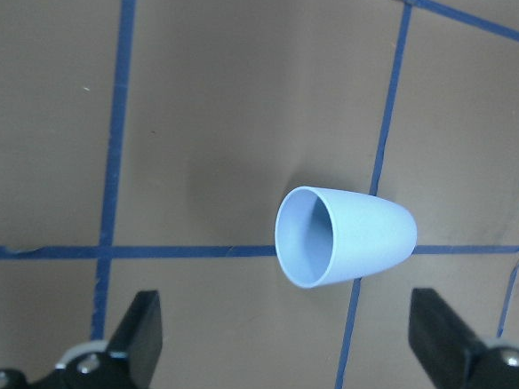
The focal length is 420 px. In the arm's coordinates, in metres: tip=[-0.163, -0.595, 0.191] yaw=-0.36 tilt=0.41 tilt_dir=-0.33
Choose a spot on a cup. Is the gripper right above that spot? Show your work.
Cup: at (337, 236)
Where the gripper would land: (180, 209)
Offset right in the image ≈ 0.096 m
Offset up in the image ≈ -0.015 m
Image right, in the arm's axes = (cos(yaw), sin(yaw)) = (cos(-0.36), sin(-0.36)) = (0.936, -0.352)
Image up, in the arm's axes = (-sin(yaw), cos(yaw)) = (0.352, 0.936)
Move = offset right · image right + offset up · image up = 0.096 · (0.936, -0.352) + (-0.015) · (0.352, 0.936) = (0.085, -0.048) m
Target = tip + move = (-0.163, -0.595) + (0.085, -0.048) = (-0.078, -0.643) m
Length of the move = √(0.085² + (-0.048)²) = 0.098 m
Lined up (within 0.02 m)? 0.098 ≥ 0.02, so no
